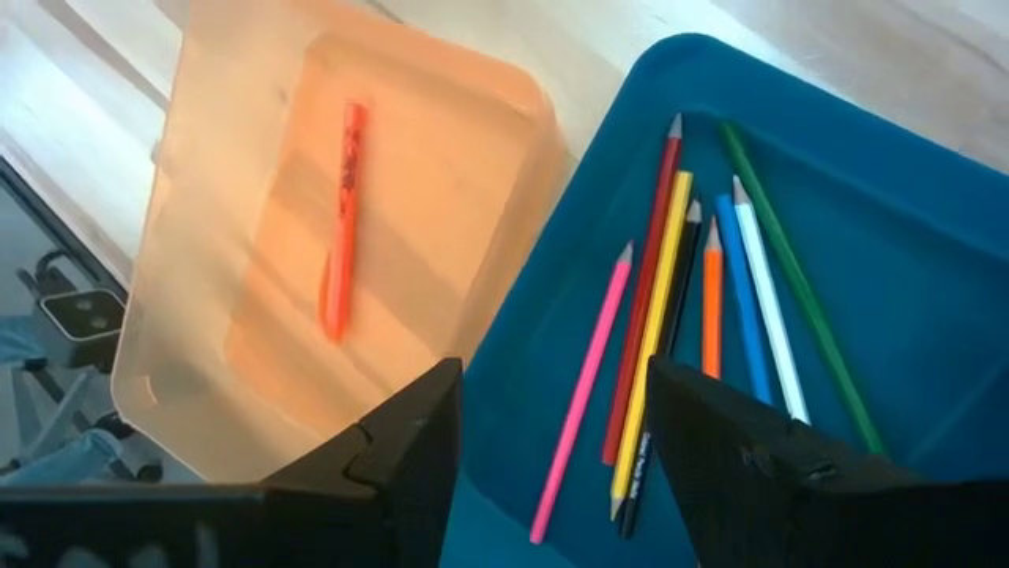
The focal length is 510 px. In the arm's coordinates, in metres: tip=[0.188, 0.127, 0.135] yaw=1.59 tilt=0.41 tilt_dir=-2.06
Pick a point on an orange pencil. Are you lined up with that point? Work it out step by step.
Orange pencil: at (713, 246)
Where the gripper would land: (635, 279)
Error right in the picture ≈ 0.034 m
Error up in the picture ≈ 0.016 m
Picture right, in the arm's axes = (cos(yaw), sin(yaw)) = (cos(1.59), sin(1.59)) = (-0.019, 1.000)
Picture up, in the arm's axes = (-sin(yaw), cos(yaw)) = (-1.000, -0.019)
Move = error right × picture right + error up × picture up = 0.034 × (-0.019, 1.000) + 0.016 × (-1.000, -0.019) = (-0.017, 0.034) m
New position = tip + move = (0.188, 0.127) + (-0.017, 0.034) = (0.171, 0.161) m
Length of the move = √((-0.017)² + 0.034²) = 0.038 m
Lined up (within 0.02 m)? 0.038 ≥ 0.02, so no
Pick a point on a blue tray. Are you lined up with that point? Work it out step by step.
Blue tray: at (891, 207)
Where the gripper would land: (635, 279)
Error right in the picture ≈ 0.102 m
Error up in the picture ≈ 0.034 m
Picture right, in the arm's axes = (cos(yaw), sin(yaw)) = (cos(1.59), sin(1.59)) = (-0.019, 1.000)
Picture up, in the arm's axes = (-sin(yaw), cos(yaw)) = (-1.000, -0.019)
Move = error right × picture right + error up × picture up = 0.102 × (-0.019, 1.000) + 0.034 × (-1.000, -0.019) = (-0.036, 0.101) m
New position = tip + move = (0.188, 0.127) + (-0.036, 0.101) = (0.152, 0.228) m
Length of the move = √((-0.036)² + 0.101²) = 0.107 m
Lined up (within 0.02 m)? 0.107 ≥ 0.02, so no
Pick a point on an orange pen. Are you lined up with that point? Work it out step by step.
Orange pen: at (338, 273)
Where the gripper would land: (635, 279)
Error right in the picture ≈ -0.171 m
Error up in the picture ≈ -0.007 m
Picture right, in the arm's axes = (cos(yaw), sin(yaw)) = (cos(1.59), sin(1.59)) = (-0.019, 1.000)
Picture up, in the arm's axes = (-sin(yaw), cos(yaw)) = (-1.000, -0.019)
Move = error right × picture right + error up × picture up = -0.171 × (-0.019, 1.000) + (-0.007) × (-1.000, -0.019) = (0.010, -0.171) m
New position = tip + move = (0.188, 0.127) + (0.010, -0.171) = (0.198, -0.044) m
Length of the move = √(0.010² + (-0.171)²) = 0.171 m
Lined up (within 0.02 m)? 0.171 ≥ 0.02, so no
